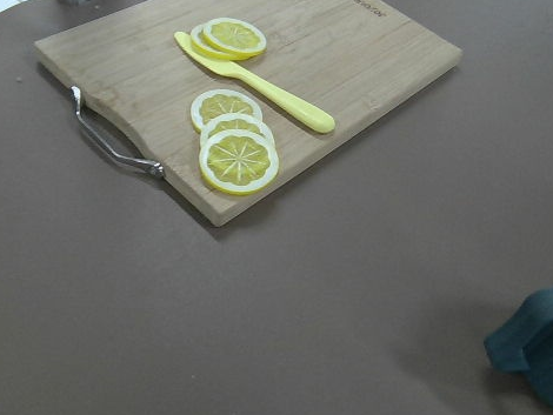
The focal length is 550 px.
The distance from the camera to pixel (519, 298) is 39.2 cm.
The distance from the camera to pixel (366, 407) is 32.1 cm.
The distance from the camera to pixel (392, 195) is 43.4 cm.
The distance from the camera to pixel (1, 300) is 32.6 cm.
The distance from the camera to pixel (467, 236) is 42.0 cm.
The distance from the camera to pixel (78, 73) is 44.3 cm.
